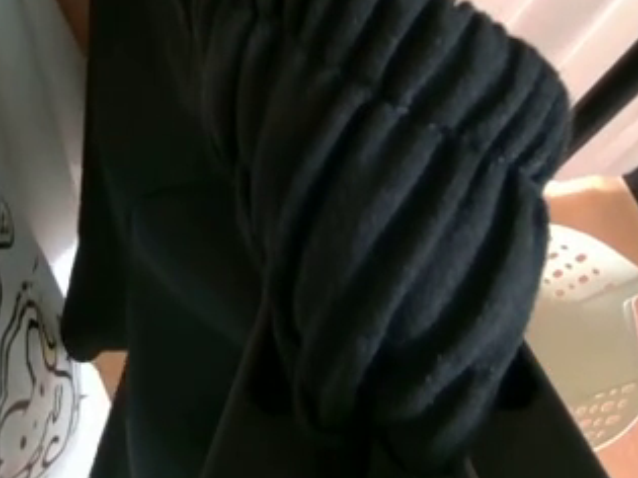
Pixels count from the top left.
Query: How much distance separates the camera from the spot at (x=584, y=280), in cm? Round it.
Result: About 119cm.
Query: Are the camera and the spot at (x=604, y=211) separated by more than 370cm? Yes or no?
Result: no
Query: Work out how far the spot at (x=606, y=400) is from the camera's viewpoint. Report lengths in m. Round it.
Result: About 1.10m from the camera.
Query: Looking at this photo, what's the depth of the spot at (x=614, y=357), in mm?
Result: 1127mm from the camera.
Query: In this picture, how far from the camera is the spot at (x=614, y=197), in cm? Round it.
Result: Estimated at 160cm.
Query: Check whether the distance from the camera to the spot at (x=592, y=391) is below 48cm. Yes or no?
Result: no
